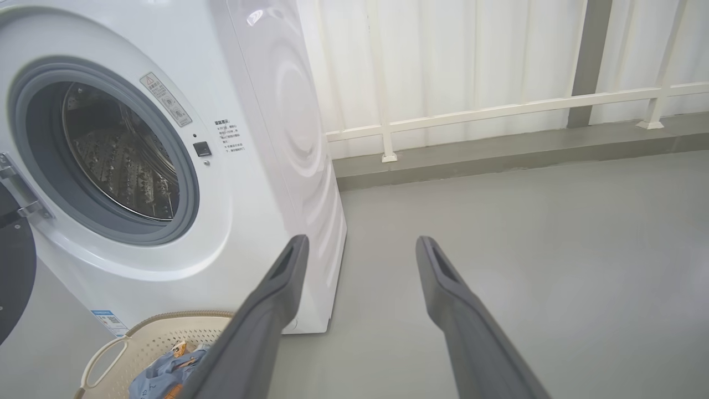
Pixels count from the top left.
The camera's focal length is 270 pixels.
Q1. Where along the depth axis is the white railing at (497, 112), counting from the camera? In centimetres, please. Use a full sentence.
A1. The distance between the lens and the white railing at (497, 112) is 120.7 cm.

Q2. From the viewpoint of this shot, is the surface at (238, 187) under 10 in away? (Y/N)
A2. N

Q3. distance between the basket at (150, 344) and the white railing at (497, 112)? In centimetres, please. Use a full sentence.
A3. In the real scene, the basket at (150, 344) and the white railing at (497, 112) are separated by 147.1 cm, point to point.

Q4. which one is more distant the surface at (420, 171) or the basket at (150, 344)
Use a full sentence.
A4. Of the surface at (420, 171) and the basket at (150, 344), the one with the larger depth is the surface at (420, 171).

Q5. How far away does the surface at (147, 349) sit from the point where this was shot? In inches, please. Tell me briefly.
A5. The depth of the surface at (147, 349) is 23.5 in.

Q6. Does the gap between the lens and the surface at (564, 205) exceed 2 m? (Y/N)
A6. N

